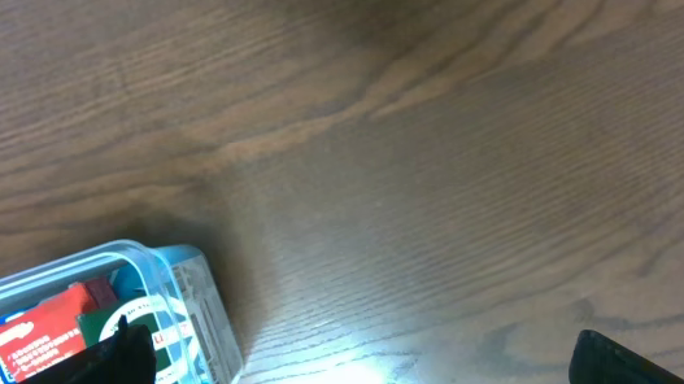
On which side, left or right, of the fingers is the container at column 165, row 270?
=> Left, no doubt.
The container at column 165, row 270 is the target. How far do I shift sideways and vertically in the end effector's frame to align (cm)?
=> Go 11.8 cm left and 6.6 cm down.
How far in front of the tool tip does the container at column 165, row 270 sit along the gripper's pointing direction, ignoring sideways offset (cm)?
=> About 13.9 cm.
